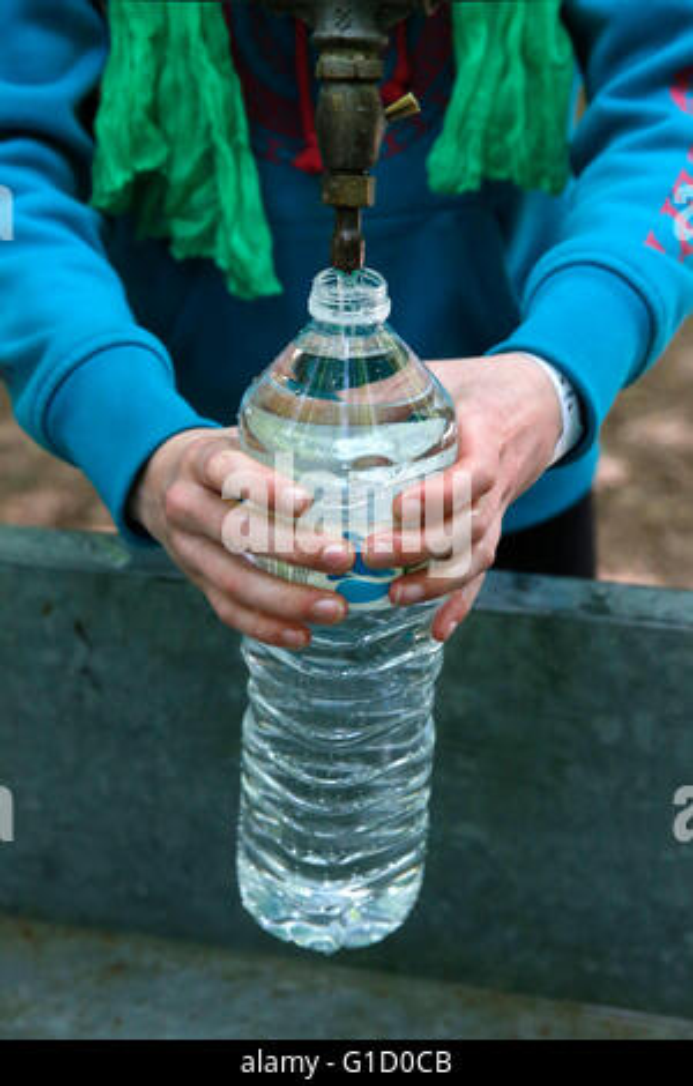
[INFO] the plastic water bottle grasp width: 8.5 centimeters
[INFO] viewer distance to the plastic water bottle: 85.4 centimeters
